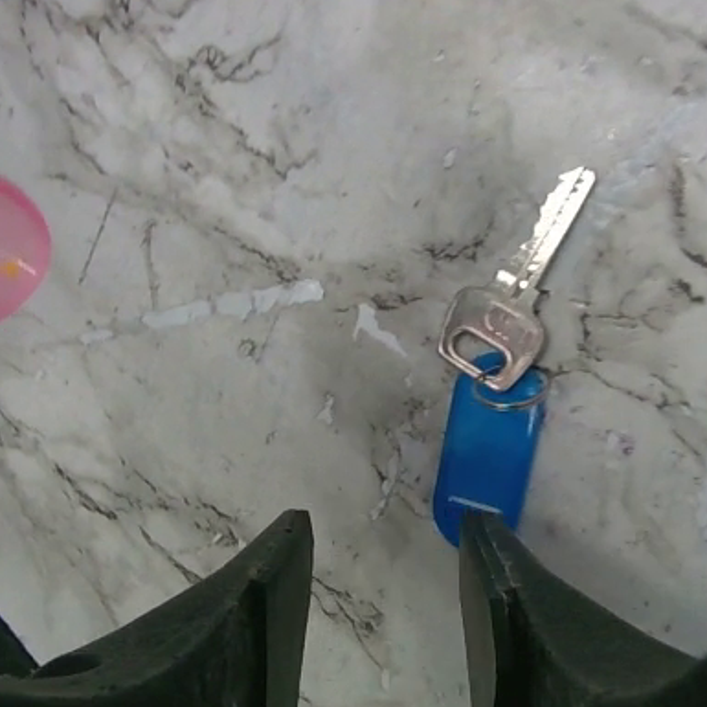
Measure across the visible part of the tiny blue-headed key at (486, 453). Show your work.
Real size: about 2.2 cm
Endpoints: (444, 445), (532, 463)
Apparent size = sqrt((532 - 444)^2 + (463 - 445)^2) = 90 px
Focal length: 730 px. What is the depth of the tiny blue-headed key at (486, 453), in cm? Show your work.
Depth = focal length * real size / apparent size = 730 * 2.2 / 90 = 17.8 cm
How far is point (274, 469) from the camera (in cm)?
20.1
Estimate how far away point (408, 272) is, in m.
0.178
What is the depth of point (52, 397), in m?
0.235
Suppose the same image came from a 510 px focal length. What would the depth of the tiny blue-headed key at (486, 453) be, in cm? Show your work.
Depth = focal length * real size / apparent size = 510 * 2.2 / 90 = 12.5 cm
